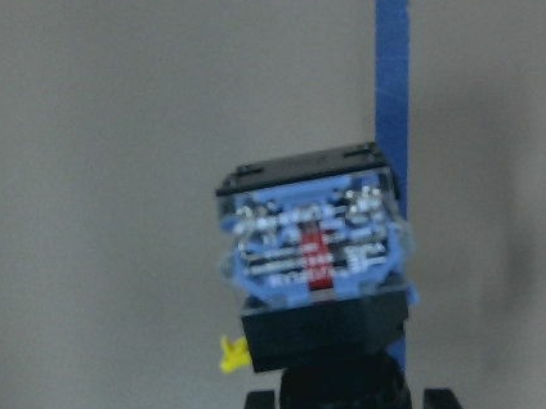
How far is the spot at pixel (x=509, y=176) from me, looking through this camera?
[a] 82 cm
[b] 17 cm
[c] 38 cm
[b]
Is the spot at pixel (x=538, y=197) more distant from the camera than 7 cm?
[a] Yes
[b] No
[a]
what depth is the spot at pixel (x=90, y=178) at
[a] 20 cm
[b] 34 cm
[a]
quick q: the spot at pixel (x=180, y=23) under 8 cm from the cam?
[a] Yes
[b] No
[b]
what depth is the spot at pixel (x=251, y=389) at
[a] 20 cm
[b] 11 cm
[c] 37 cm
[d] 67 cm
[a]
